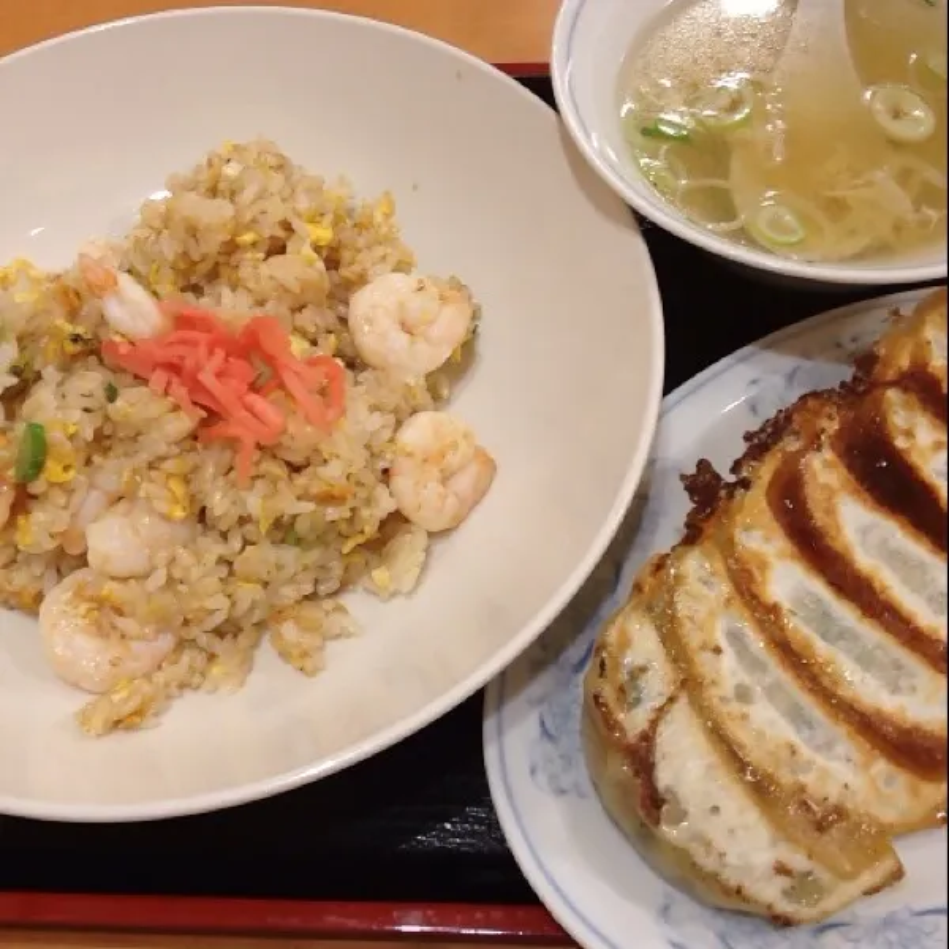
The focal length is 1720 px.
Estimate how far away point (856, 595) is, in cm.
39.3
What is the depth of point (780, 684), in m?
0.41
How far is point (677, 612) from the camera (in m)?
0.44
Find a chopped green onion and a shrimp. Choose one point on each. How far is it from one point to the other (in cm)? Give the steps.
Chopped green onion: pixel (902, 113), depth ≈ 40.0 cm
Shrimp: pixel (94, 639), depth ≈ 49.0 cm
Difference in the image plane ≈ 24.6 cm
Depth difference = 49.0 - 40.0 = 9.0 cm
Distance = √(difference in the image plane² + depth difference²) = √(24.6² + 9.0²) = 26.2 cm
